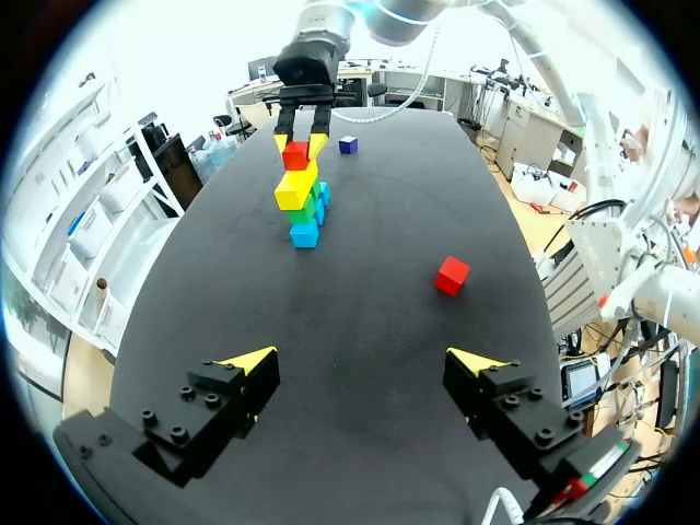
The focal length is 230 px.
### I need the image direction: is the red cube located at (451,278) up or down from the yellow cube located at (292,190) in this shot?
down

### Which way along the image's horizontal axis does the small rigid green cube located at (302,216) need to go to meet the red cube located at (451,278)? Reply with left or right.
right

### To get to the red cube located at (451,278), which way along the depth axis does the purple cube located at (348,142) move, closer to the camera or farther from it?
closer

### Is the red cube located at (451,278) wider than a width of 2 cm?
yes

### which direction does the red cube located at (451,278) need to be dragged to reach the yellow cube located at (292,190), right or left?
left

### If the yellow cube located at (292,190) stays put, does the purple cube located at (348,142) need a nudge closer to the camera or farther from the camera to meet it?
closer

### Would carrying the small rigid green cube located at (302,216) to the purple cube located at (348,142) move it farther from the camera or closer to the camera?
farther

